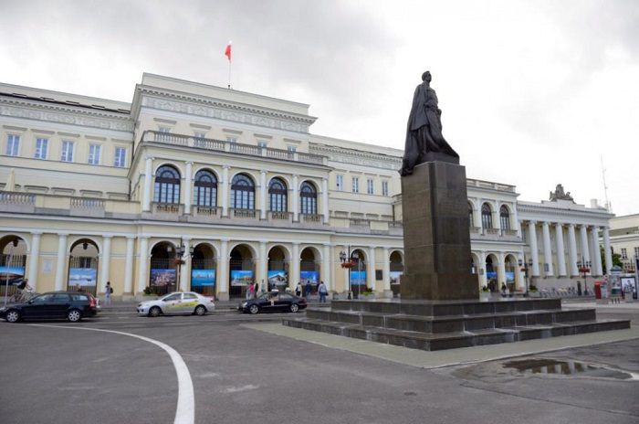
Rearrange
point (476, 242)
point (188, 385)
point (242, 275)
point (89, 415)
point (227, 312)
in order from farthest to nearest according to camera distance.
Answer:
point (476, 242) → point (242, 275) → point (227, 312) → point (188, 385) → point (89, 415)

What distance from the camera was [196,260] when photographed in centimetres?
3666

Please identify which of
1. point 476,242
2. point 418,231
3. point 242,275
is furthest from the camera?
point 476,242

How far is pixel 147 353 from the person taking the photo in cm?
1056

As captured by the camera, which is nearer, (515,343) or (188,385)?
(188,385)

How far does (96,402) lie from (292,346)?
239 inches

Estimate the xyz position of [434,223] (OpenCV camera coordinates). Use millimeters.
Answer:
(3407, 337, 12844)

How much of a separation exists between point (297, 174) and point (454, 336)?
31988 mm

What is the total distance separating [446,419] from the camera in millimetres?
5031

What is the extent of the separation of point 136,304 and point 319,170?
20416 millimetres

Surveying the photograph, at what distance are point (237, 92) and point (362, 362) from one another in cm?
3919

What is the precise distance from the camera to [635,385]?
21.0 feet

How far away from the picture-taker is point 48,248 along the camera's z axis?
31578mm

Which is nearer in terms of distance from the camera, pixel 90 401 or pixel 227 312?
pixel 90 401

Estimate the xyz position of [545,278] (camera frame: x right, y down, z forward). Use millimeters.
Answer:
(32417, 9496, 62469)

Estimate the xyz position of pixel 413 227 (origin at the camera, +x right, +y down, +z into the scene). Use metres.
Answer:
(2.94, 0.47, 13.53)

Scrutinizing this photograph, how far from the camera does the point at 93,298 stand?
73.7ft

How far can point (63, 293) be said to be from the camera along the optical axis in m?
21.6

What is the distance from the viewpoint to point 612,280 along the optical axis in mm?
45656

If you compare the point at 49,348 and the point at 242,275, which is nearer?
the point at 49,348

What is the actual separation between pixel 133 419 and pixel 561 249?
70.4 meters

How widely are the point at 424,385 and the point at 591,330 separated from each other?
9241 mm

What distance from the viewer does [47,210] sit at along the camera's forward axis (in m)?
31.8
